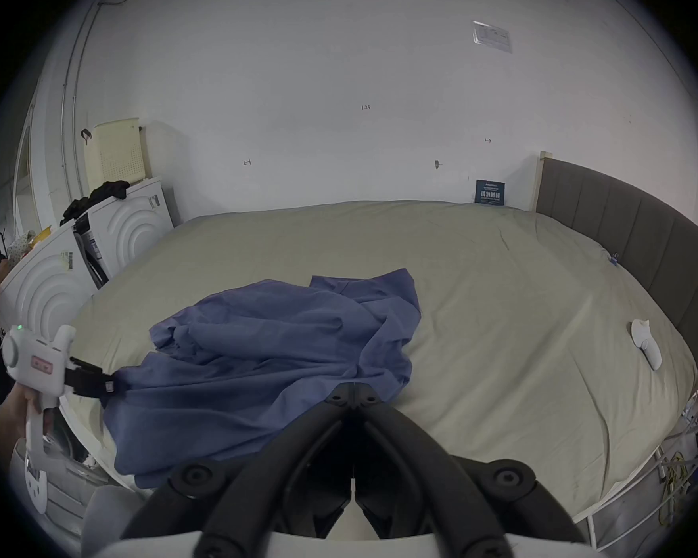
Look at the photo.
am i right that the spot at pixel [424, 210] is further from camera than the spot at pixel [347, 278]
Yes
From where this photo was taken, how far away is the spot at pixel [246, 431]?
191 mm
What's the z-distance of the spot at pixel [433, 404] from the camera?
228 mm
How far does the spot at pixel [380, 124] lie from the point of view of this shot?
898 mm
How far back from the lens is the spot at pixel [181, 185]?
1114 mm
